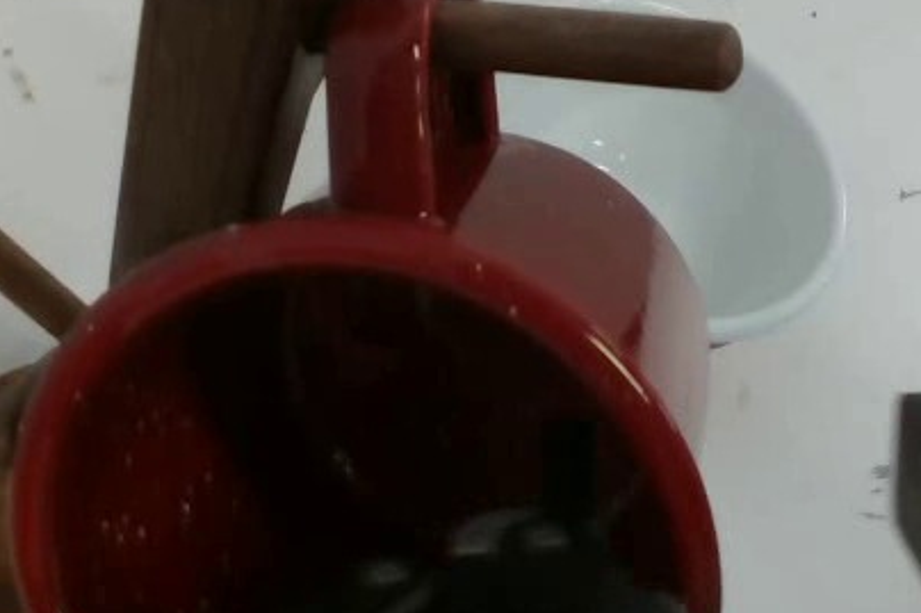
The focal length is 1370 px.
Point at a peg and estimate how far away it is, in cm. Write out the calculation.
Position in the image: (584, 44)
Endpoints: (435, 30), (741, 58)
Apparent size = √((741 − 435)² + (58 − 30)²) = 307 px
Physical size ≈ 4.1 cm
Depth = focal length × physical size ÷ apparent size = 1370 × 4.1 ÷ 307 = 18.3 cm
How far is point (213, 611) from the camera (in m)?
0.22
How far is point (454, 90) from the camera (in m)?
0.20
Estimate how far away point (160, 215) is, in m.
0.23
